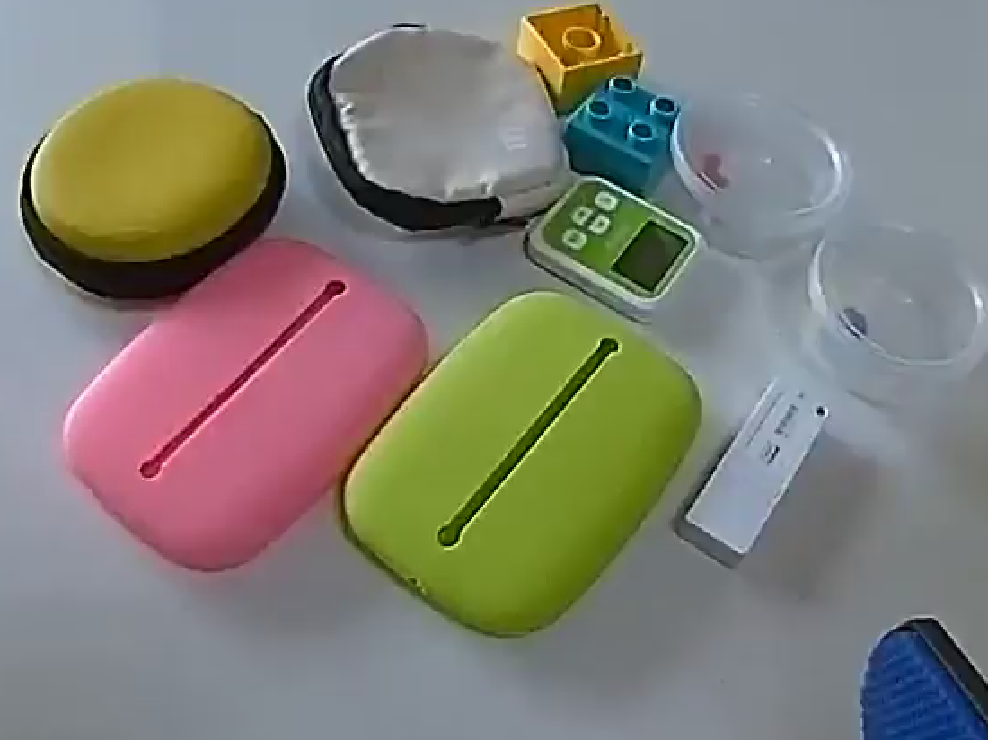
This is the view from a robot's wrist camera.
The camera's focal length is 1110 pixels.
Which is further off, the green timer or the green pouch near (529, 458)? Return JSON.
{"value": "green timer"}
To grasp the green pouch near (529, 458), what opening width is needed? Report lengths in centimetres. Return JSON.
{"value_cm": 6.8}
